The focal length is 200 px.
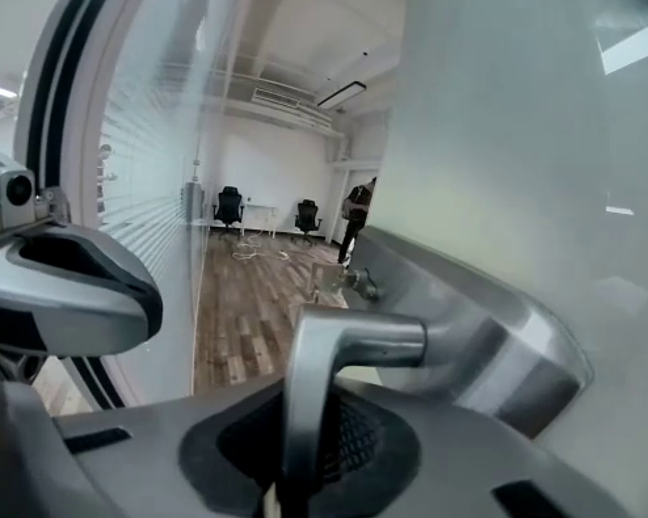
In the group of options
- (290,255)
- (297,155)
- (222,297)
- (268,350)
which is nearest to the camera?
(268,350)

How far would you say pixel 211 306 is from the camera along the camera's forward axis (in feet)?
5.568

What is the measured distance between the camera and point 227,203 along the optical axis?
3.969 meters

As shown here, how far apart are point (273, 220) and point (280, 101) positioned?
9.361ft

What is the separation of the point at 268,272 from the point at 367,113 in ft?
14.038

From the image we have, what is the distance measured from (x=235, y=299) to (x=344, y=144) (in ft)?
15.731

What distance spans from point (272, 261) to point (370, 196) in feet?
6.448

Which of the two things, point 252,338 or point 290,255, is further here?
point 290,255

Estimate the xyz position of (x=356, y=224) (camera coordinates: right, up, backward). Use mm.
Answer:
(548, 581, -3355)

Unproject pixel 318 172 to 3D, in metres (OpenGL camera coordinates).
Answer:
(-0.130, 2.365, -5.214)

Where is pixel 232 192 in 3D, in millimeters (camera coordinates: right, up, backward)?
(-2015, 1543, -4077)

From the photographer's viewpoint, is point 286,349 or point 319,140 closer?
point 286,349

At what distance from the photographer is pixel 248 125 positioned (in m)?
4.086

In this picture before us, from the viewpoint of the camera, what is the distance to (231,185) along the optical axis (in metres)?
4.312

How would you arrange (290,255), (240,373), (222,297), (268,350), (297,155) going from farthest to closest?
(297,155) → (290,255) → (222,297) → (268,350) → (240,373)

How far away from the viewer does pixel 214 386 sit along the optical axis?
0.951 m

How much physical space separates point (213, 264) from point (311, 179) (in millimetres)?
3658

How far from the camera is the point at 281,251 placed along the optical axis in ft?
12.779

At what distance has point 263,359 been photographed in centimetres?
126.9

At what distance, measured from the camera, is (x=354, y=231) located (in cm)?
339.6

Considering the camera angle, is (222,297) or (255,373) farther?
(222,297)

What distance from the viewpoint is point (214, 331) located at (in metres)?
1.401

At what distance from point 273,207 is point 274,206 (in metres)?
0.049
